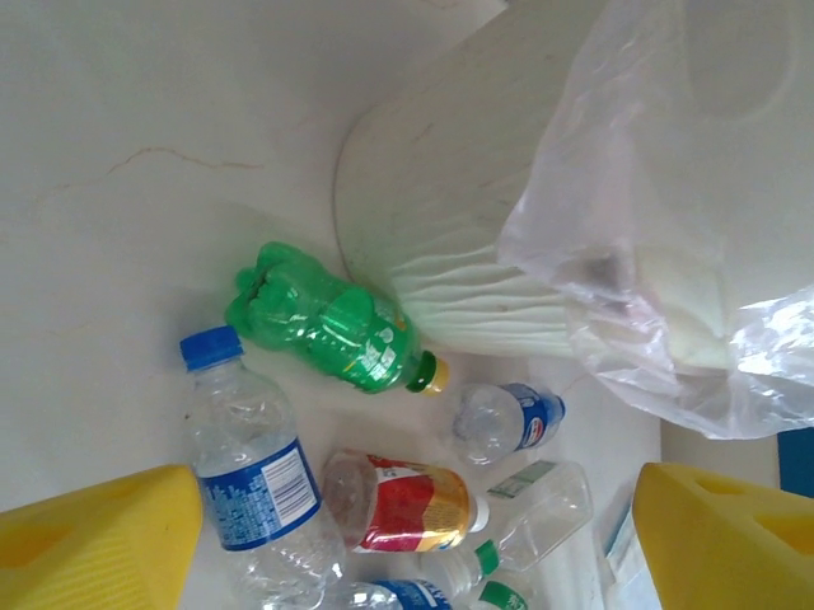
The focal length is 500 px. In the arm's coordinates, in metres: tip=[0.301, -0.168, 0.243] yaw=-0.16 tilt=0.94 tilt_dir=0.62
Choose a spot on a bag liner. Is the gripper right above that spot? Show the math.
Bag liner: at (662, 253)
Spot straight below the gripper: (113, 424)
Gap right in the picture: about 0.114 m
Gap up in the picture: about 0.064 m
Picture right, in the arm's axes = (cos(yaw), sin(yaw)) = (cos(-0.16), sin(-0.16)) = (0.987, -0.159)
Picture up, in the arm's axes = (-sin(yaw), cos(yaw)) = (0.159, 0.987)
Move = gap right * picture right + gap up * picture up = 0.114 * (0.987, -0.159) + 0.064 * (0.159, 0.987) = (0.123, 0.045) m
Target = tip + move = (0.301, -0.168) + (0.123, 0.045) = (0.424, -0.123) m
Length of the move = sqrt(0.123^2 + 0.045^2) = 0.131 m
Lined up (within 0.02 m)? 0.131 >= 0.02, so no
